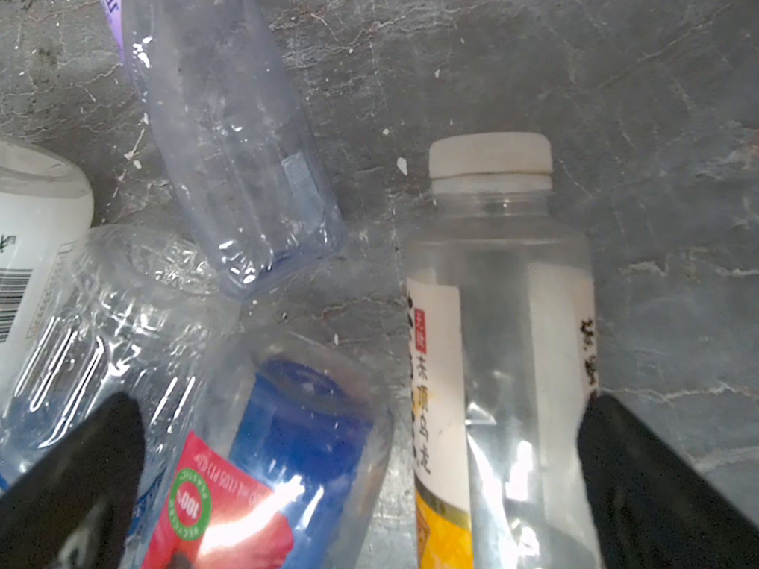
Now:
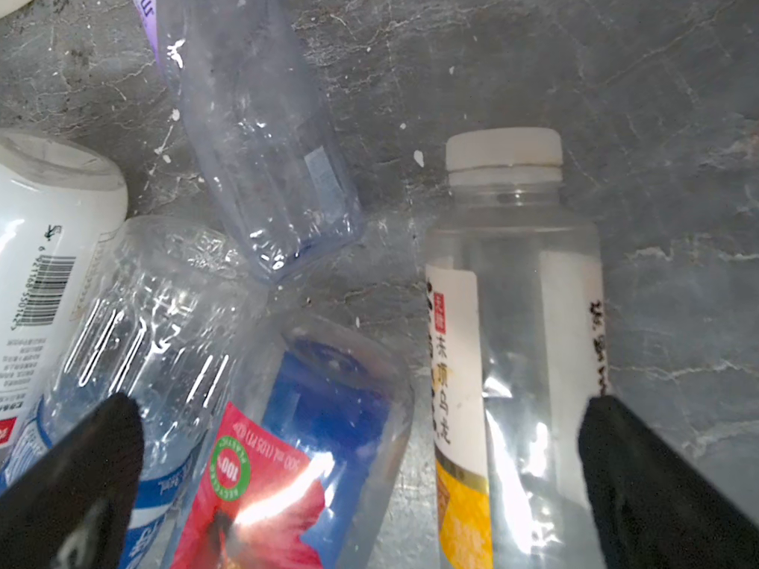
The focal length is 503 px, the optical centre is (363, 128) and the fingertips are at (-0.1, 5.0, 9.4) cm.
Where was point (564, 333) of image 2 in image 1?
[553, 353]
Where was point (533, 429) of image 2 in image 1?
[520, 452]
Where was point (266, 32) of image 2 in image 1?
[243, 31]
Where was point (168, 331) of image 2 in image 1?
[127, 352]
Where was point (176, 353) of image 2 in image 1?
[136, 376]
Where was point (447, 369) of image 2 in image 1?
[428, 392]
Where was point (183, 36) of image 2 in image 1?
[150, 33]
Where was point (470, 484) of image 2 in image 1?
[451, 519]
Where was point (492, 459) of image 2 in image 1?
[475, 491]
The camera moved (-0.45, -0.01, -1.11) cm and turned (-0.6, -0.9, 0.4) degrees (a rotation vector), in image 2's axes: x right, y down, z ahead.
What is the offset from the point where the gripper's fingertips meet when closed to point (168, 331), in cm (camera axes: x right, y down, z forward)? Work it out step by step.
In image 1: (127, 352)
Lens distortion: small
Without the rotation = (127, 352) rotated by (0.6, 0.9, -0.4) degrees = (139, 346)
Parallax in x = 139 - 168 = -29 px
Pixels from centre = 139 - 363 = -224 px
Depth = (focal length * move right - pixels from centre * move ahead) / parallax = (503 * (-0.45) - (-224) * (-1.11)) / (-29) = (-226.35 - 248.64) / (-29) = -474.99 / (-29) = 16.4 cm
Right of the camera: about -6.3 cm
Down from the camera: about 6.2 cm
Offset = (right, down, depth) - fingertips = (-6.3, 6.2, 16.4) - (-0.1, 5.0, 9.4) = (-6.2, 1.2, 7.0) cm
Is that point where the fingertips would close? no
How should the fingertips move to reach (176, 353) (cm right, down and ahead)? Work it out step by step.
In image 1: (136, 376)
Lens distortion: small
Without the rotation = (136, 376) rotated by (0.6, 0.9, -0.4) degrees = (148, 369)
Parallax in x = 148 - 176 = -28 px
Pixels from centre = 148 - 363 = -215 px
Depth = (focal length * move right - pixels from centre * move ahead) / parallax = (503 * (-0.45) - (-215) * (-1.11)) / (-28) = (-226.35 - 238.65) / (-28) = -465 / (-28) = 16.6 cm
Right of the camera: about -6.1 cm
Down from the camera: about 7.0 cm
Offset = (right, down, depth) - fingertips = (-6.1, 7.0, 16.6) - (-0.1, 5.0, 9.4) = (-6.0, 2.0, 7.2) cm
Is that point where the fingertips would close? no
